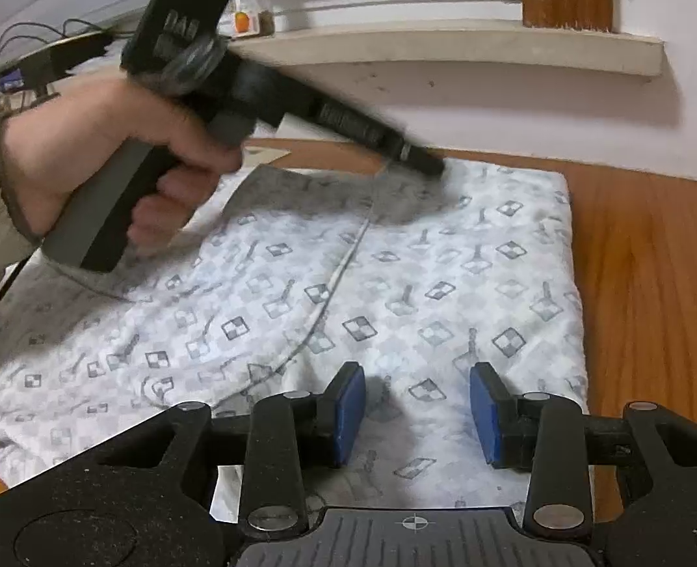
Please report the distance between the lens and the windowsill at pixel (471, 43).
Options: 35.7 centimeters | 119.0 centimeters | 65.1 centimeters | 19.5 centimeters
35.7 centimeters
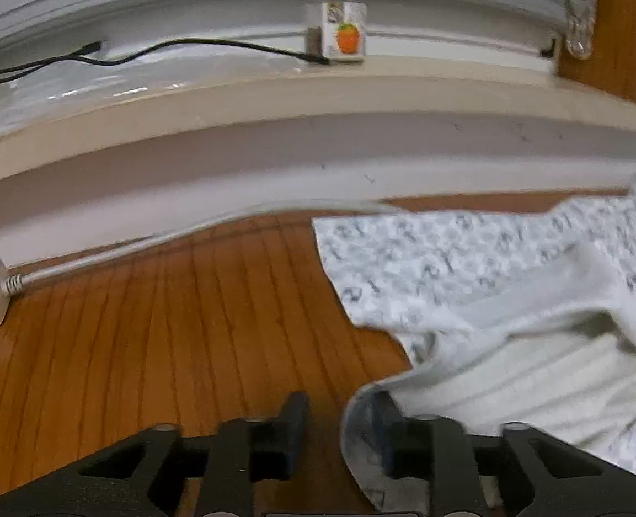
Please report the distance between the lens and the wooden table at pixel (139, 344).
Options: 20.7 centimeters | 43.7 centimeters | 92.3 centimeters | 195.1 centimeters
20.7 centimeters
